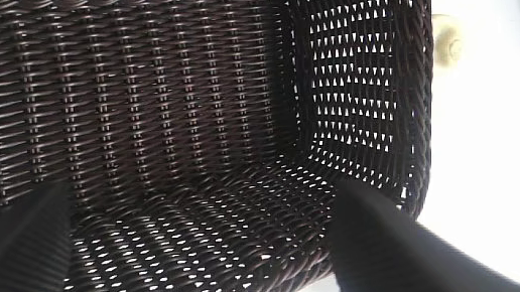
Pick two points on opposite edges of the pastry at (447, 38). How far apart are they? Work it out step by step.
Physical size ≈ 4.6 cm
Endpoints: (447, 15), (447, 66)
Size in the image = 66 - 15 = 51 px
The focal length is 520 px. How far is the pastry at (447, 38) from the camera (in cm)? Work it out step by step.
Depth = focal length * physical size / size in the image = 520 * 4.6 / 51 = 46.9 cm
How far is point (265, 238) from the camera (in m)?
0.280
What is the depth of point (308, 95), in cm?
36.1
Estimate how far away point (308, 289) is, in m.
0.401
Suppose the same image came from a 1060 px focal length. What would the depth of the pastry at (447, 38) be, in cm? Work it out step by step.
Depth = focal length * physical size / size in the image = 1060 * 4.6 / 51 = 95.6 cm
